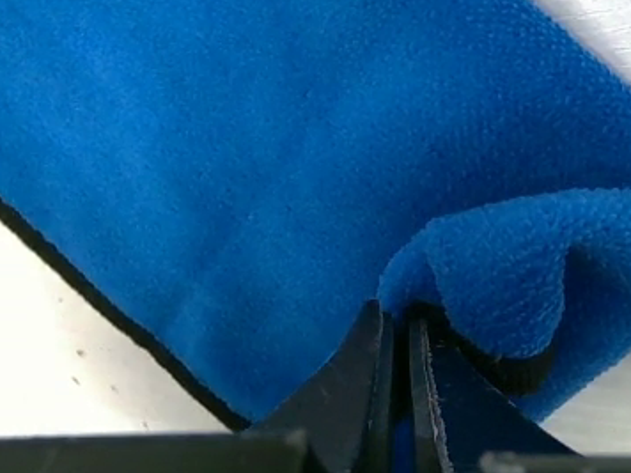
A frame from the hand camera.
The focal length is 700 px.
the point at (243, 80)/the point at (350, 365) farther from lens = the point at (243, 80)
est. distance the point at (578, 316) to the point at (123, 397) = 16.8 cm
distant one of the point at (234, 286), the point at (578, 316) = the point at (234, 286)
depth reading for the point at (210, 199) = 16.9 cm
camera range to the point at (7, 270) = 24.0 cm
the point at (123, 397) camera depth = 24.1 cm
